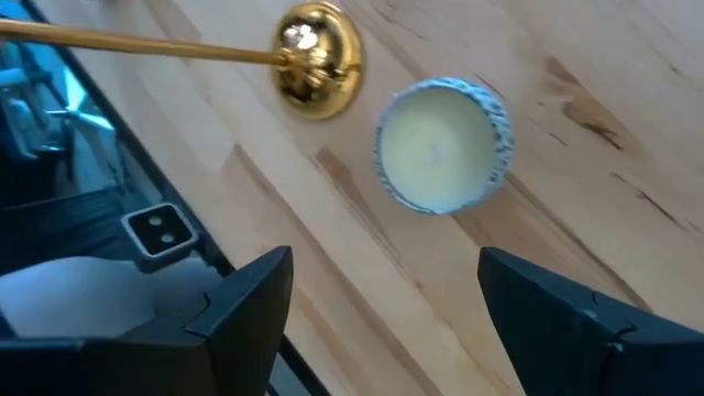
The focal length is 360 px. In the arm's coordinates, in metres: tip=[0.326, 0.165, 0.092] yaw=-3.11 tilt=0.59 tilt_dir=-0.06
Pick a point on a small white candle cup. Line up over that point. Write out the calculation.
Small white candle cup: pixel (443, 143)
Going straight down, the gripper lands at: (463, 202)
Error right in the image: about -0.013 m
Error up in the image: about 0.025 m
Image right, in the arm's axes = (cos(yaw), sin(yaw)) = (cos(-3.11), sin(-3.11)) = (-1.000, -0.032)
Image up, in the arm's axes = (-sin(yaw), cos(yaw)) = (0.032, -1.000)
Move = error right * image right + error up * image up = -0.013 * (-1.000, -0.032) + 0.025 * (0.032, -1.000) = (0.014, -0.025) m
Goal = tip + move = (0.326, 0.165) + (0.014, -0.025) = (0.340, 0.140) m
Length of the move = sqrt(0.014^2 + (-0.025)^2) = 0.029 m
Already lined up (within 0.02 m)? 0.029 >= 0.02, so no
